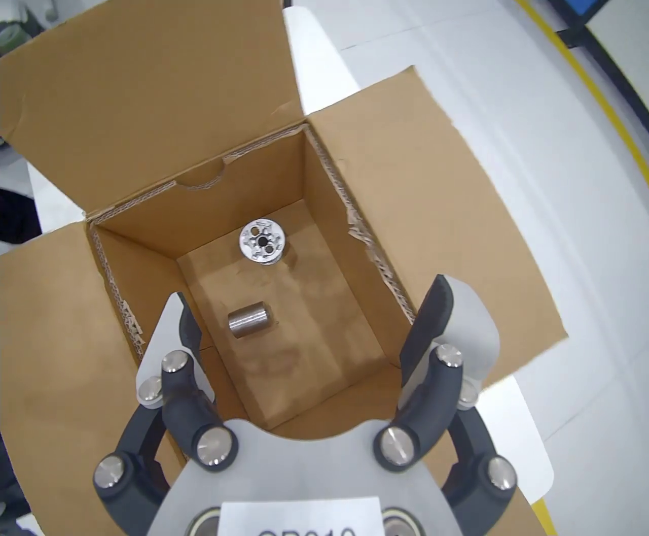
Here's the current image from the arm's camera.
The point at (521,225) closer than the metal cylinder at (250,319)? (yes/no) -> No.
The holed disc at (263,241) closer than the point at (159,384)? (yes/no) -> No.
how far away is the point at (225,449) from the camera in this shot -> Around 5.6 cm.
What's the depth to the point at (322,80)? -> Around 43.0 cm.
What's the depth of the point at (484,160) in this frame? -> Around 111.5 cm.
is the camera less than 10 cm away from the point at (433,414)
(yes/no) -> Yes.
